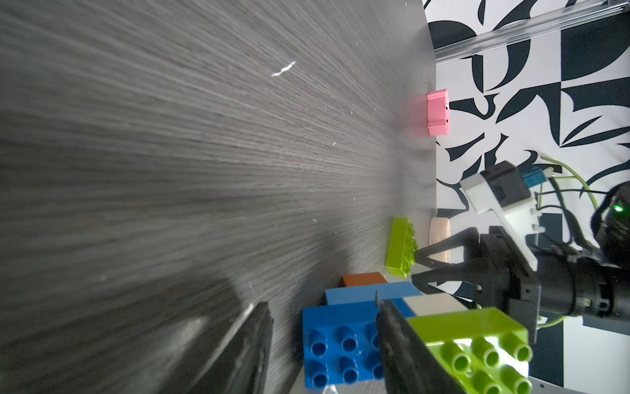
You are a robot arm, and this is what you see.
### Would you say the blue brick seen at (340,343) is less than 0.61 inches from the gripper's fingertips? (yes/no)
No

